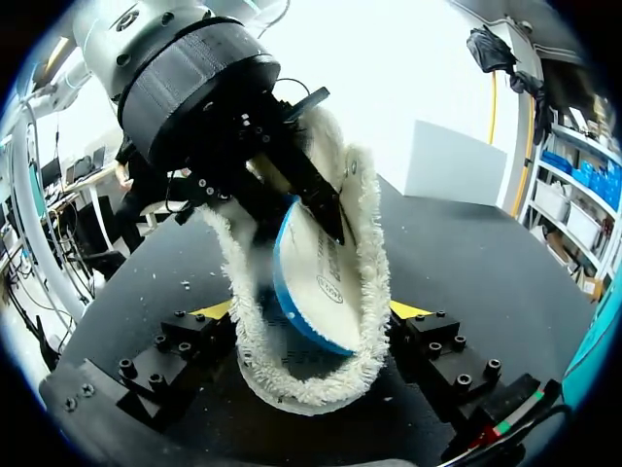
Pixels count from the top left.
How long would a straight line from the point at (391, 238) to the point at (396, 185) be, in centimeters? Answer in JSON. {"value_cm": 20.5}
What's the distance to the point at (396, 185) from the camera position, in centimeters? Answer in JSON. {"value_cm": 37.6}
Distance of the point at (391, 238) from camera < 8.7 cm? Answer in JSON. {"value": false}
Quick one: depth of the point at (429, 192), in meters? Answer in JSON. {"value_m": 0.341}
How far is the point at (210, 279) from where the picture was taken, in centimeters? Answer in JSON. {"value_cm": 14.8}
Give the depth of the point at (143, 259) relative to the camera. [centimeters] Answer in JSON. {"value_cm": 16.0}
